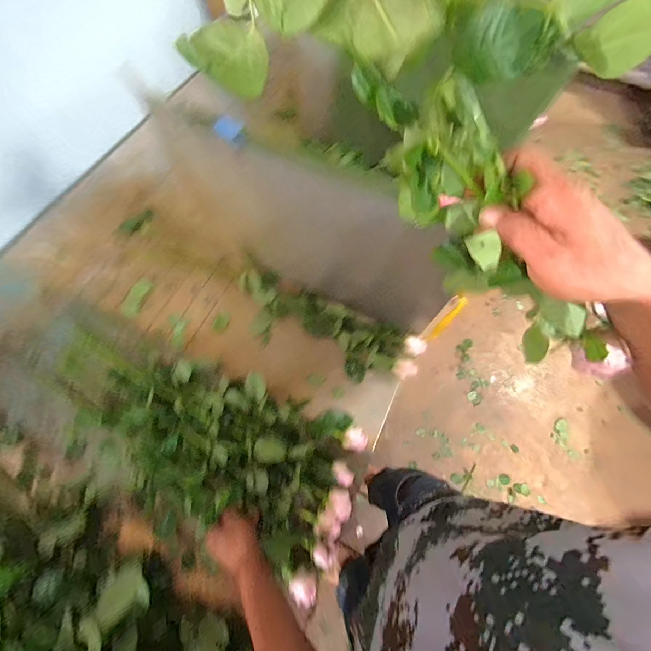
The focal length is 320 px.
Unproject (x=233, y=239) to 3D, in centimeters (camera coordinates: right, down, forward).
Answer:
(-22.6, -21.1, 77.8)

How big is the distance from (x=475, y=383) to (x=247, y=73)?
4.888 ft

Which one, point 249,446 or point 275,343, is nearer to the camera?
point 249,446

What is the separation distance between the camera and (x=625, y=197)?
69.56 inches

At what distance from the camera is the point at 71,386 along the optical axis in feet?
2.090

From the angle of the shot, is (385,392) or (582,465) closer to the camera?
(385,392)

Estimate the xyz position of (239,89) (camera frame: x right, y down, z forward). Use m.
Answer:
(-0.048, -0.132, 0.178)

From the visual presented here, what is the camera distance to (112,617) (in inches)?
17.16

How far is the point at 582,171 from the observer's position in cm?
178.7

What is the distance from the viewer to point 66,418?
62.7 cm

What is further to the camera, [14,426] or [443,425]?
[443,425]

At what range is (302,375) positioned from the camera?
0.664 m

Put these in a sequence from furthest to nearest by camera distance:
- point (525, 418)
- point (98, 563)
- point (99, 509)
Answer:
point (525, 418), point (99, 509), point (98, 563)

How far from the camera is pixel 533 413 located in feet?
4.435

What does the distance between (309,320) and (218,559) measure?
449 millimetres

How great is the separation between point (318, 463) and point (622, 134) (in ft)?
9.070

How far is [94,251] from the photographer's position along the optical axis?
29.31 inches

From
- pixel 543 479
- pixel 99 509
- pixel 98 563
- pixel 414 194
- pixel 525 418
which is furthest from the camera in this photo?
pixel 525 418

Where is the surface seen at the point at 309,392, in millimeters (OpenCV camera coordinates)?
(-32, 137, 649)

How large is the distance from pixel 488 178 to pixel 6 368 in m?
0.913

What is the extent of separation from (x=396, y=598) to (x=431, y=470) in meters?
1.072

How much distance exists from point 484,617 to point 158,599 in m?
0.490

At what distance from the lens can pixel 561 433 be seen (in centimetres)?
133.0
